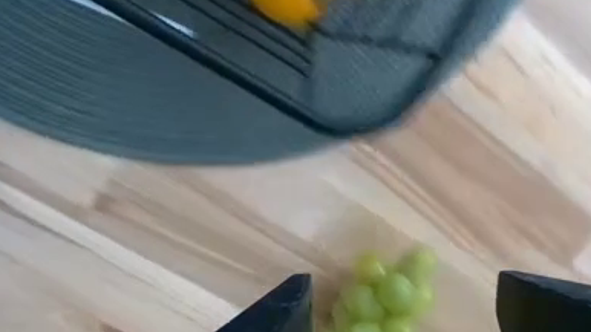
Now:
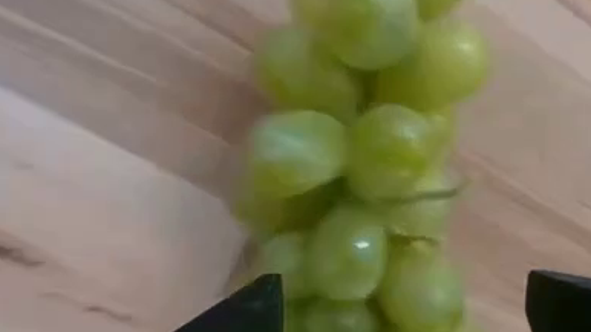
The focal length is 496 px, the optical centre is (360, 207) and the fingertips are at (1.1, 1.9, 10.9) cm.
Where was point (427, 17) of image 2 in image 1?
[413, 283]
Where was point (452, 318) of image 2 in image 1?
out of view
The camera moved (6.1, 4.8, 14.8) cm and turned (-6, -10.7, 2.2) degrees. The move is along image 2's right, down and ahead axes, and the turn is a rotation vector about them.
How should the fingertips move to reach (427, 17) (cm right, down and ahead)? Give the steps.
In image 1: (413, 283)
Lens distortion: small
Without the rotation = (413, 283) rotated by (6, 10.7, -2.2) degrees = (511, 228)
Disparity in y = 228 - 17 = 211 px
Pixels from centre = 228 - 207 = 21 px
Depth = (focal length * move down - pixels from centre * move ahead) / disparity = (496 * 4.8 - 21 * 14.8) / 211 = (2380.8 - 310.8) / 211 = 2070 / 211 = 9.8 cm
Right of the camera = (x - centre x) * depth / focal length = (427 - 360) * 9.8 / 496 = 1.3 cm
Down from the camera = (y - centre y) * depth / focal length = (17 - 207) * 9.8 / 496 = -3.8 cm
Offset = (right, down, depth) - fingertips = (1.3, -3.8, 9.8) - (1.1, 1.9, 10.9) = (0.2, -5.7, -1.1) cm
Between the fingers? no
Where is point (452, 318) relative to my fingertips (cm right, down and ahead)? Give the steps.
In image 1: out of view, so can't triangulate
Depth by eye ~ 11.2 cm
Right of the camera = (x - centre x) * depth / focal length = (452 - 360) * 11.2 / 496 = 2.1 cm
Down from the camera = (y - centre y) * depth / focal length = (318 - 207) * 11.2 / 496 = 2.5 cm
Offset = (right, down, depth) - fingertips = (2.1, 2.5, 11.2) - (1.1, 1.9, 10.9) = (1.0, 0.6, 0.3) cm
Between the fingers? yes
